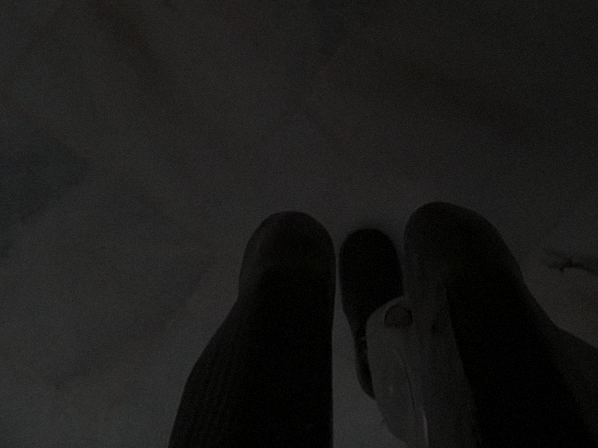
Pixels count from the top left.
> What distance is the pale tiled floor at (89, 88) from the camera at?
65.7 cm.
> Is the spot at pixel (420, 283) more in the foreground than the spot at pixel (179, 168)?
Yes.
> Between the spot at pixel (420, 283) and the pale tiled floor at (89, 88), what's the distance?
64.9 cm.
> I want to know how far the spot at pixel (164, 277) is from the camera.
66.5 cm.
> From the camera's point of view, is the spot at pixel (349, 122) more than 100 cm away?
No.
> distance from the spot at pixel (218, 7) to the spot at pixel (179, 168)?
18.9 cm.
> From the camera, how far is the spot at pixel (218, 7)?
64.3 cm.
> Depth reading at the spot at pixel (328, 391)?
6.6 cm.
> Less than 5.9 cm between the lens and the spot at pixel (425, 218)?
No.
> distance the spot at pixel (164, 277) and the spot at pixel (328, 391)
62.1 cm.
